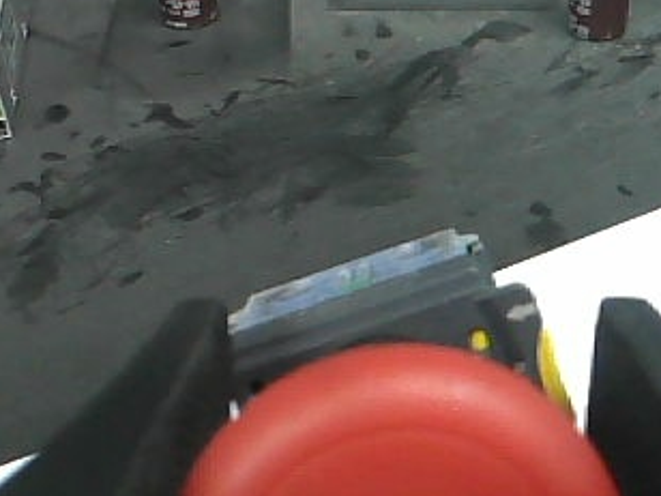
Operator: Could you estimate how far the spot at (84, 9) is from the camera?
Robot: Roughly 22.6 in
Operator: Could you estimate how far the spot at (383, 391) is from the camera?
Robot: Roughly 3.5 in
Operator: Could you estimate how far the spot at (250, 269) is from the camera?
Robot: Roughly 16.1 in
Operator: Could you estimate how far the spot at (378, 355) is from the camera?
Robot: Roughly 3.6 in
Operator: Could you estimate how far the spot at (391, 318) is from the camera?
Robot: Roughly 4.5 in
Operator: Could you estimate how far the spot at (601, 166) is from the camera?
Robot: Roughly 17.2 in
